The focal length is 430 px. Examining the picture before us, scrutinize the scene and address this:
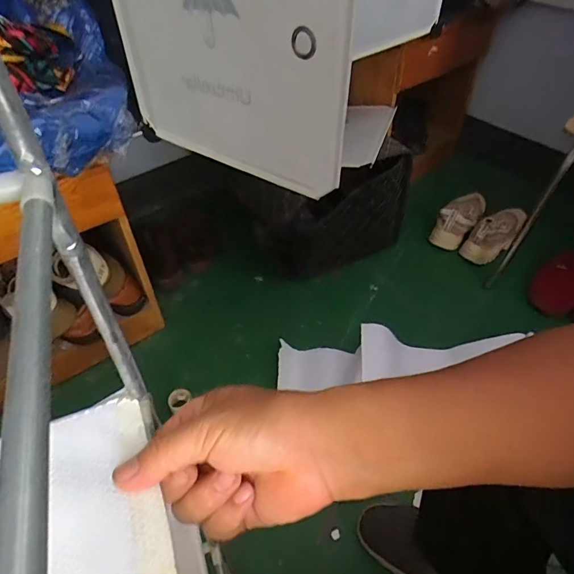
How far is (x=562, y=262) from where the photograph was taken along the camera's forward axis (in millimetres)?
1074

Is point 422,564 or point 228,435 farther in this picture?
point 422,564

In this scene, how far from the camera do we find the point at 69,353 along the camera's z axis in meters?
0.902

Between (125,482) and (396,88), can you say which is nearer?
(125,482)

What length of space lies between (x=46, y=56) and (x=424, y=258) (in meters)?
1.000

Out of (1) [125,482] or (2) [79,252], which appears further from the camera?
(1) [125,482]

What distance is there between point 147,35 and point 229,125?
6.03 inches

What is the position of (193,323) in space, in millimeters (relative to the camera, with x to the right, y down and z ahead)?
(-226, 88, 1034)

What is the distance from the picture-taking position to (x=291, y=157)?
1.743ft

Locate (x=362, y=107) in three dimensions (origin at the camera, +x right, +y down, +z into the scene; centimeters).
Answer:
(21.0, -49.7, 118.9)

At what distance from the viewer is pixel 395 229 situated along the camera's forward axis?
1.185m

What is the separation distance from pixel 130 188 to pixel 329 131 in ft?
2.873

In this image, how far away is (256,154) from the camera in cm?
57.4

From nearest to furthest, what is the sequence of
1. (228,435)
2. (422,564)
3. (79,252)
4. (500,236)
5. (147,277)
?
1. (79,252)
2. (228,435)
3. (422,564)
4. (147,277)
5. (500,236)

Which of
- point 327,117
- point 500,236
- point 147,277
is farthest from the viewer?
point 500,236

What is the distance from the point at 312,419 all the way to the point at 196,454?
0.070 m

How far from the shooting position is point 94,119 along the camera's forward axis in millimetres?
590

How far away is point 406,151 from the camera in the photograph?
1114mm

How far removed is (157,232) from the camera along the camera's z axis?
3.999 ft

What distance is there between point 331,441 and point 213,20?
18.15 inches

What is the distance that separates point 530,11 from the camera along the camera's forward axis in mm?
1067

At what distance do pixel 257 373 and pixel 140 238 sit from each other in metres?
0.535

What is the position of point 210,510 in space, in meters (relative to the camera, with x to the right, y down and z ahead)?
(-0.046, 0.136, 0.260)
